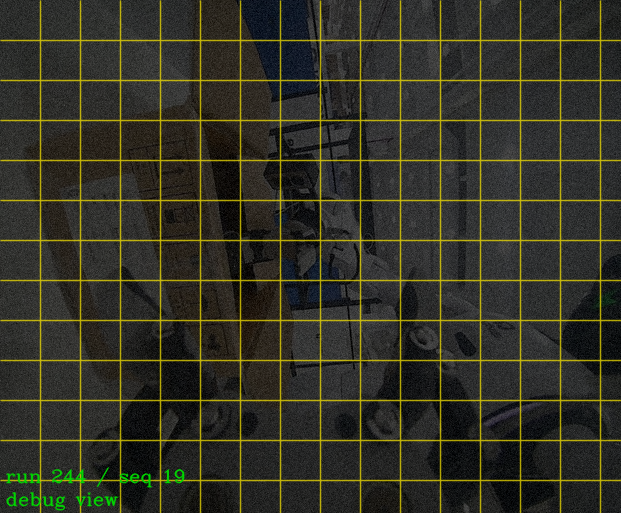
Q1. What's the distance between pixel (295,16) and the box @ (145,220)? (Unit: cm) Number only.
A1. 404

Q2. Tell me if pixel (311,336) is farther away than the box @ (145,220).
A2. Yes

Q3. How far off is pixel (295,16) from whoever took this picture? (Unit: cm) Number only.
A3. 279

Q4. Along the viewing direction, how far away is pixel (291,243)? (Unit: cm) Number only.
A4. 32

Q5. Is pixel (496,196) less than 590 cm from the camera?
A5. Yes

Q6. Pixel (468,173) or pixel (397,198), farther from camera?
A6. pixel (397,198)

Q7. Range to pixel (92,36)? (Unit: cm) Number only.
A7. 24

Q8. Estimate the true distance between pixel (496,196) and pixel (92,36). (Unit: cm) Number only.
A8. 526

